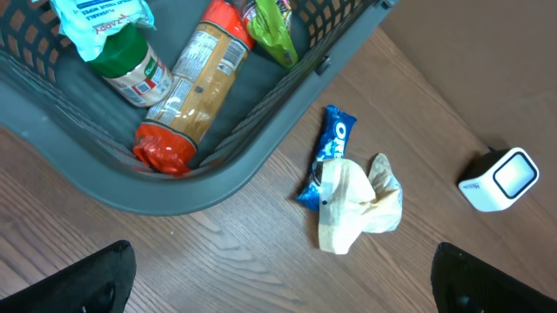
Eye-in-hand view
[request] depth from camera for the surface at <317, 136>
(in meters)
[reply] 0.519 m
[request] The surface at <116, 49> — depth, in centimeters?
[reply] 30.7 cm
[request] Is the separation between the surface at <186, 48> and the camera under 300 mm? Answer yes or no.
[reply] No
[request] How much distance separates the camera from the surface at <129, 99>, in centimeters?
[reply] 36.0 cm
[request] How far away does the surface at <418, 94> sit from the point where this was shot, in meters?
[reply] 0.625 m
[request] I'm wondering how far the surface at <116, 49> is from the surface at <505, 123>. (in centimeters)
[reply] 73.4 cm
